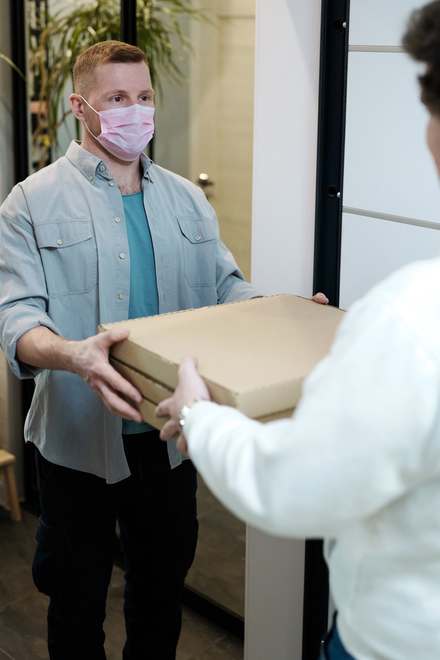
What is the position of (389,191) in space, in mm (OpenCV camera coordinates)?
(356, -290, 1418)

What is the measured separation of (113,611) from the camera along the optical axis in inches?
94.3

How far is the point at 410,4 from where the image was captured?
1301mm

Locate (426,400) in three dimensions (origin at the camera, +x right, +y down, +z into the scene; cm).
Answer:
(19, 7, 62)

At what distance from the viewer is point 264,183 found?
1.64 meters

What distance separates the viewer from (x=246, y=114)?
2160 millimetres

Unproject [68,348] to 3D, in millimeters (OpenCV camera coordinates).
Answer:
(-280, 35, 1249)

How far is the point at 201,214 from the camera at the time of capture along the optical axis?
1681 millimetres

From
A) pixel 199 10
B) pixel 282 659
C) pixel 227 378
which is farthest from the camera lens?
pixel 199 10

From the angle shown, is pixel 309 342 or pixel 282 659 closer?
pixel 309 342

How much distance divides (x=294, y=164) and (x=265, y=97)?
17cm

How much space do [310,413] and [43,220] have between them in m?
1.00

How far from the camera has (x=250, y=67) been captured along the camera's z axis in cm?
210

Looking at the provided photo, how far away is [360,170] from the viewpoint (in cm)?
147

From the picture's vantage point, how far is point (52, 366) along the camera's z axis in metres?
1.33

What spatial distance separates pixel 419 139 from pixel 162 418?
77 cm

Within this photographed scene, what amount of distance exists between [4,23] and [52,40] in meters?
0.22

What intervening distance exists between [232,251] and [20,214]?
3.10 ft

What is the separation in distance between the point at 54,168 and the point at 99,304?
34 cm

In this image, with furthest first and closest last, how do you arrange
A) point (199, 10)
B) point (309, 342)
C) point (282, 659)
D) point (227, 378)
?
point (199, 10)
point (282, 659)
point (309, 342)
point (227, 378)

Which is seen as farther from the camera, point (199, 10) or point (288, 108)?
point (199, 10)

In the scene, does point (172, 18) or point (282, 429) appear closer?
point (282, 429)

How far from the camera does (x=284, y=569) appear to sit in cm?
176
